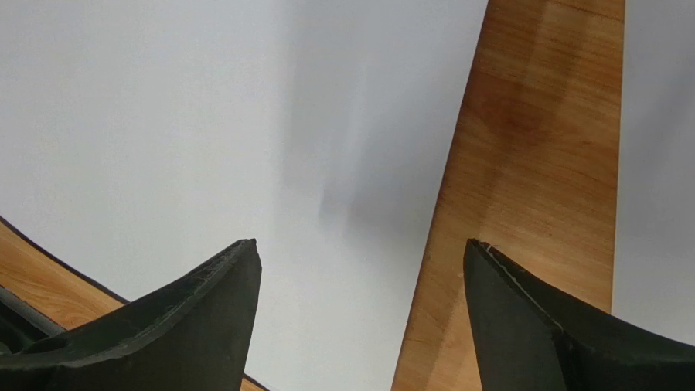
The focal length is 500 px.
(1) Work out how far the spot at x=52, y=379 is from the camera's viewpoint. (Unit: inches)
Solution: roughly 2.1 inches
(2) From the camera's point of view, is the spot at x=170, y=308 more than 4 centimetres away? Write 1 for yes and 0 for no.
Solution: 1
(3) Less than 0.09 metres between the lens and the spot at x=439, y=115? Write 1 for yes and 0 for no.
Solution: 0
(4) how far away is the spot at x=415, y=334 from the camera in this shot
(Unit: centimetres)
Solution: roughly 21.1 centimetres
